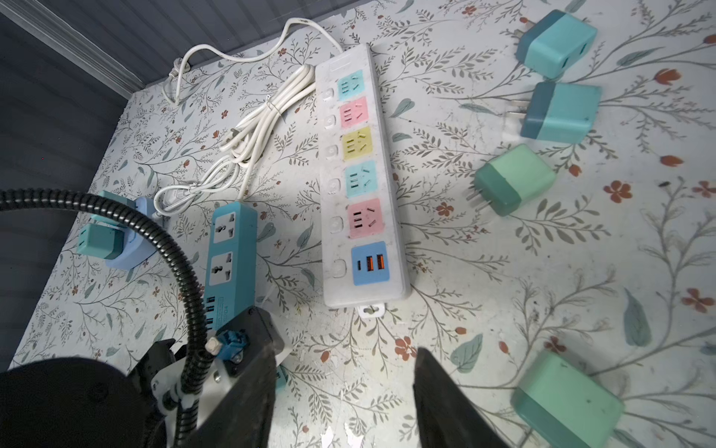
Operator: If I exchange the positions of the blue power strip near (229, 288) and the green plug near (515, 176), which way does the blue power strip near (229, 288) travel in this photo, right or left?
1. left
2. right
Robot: 2
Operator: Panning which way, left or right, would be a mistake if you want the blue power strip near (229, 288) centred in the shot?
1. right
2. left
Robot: 1
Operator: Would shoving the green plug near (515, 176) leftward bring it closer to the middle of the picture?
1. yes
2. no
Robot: 1
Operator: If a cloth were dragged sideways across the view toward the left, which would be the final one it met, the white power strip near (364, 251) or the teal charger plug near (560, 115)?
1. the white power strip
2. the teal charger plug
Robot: 1
